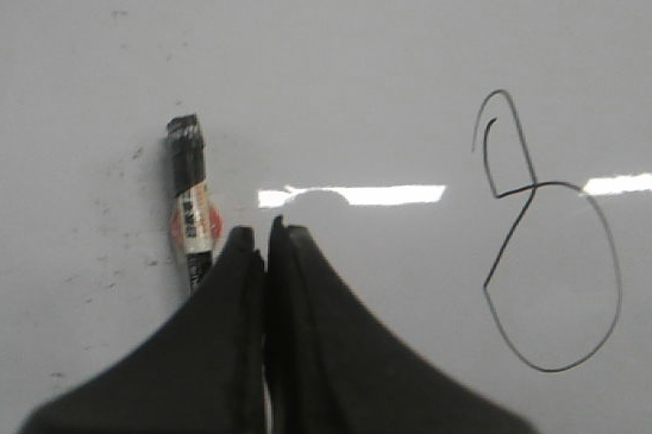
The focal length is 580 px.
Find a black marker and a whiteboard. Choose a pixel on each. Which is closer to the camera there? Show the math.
Black marker: at (193, 233), depth ≈ 33.0 cm
Whiteboard: at (74, 13), depth ≈ 37.2 cm
Comparison: 33.0 < 37.2
Answer: black marker
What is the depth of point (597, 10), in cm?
40.2
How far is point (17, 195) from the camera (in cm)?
35.1
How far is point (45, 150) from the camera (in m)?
0.356
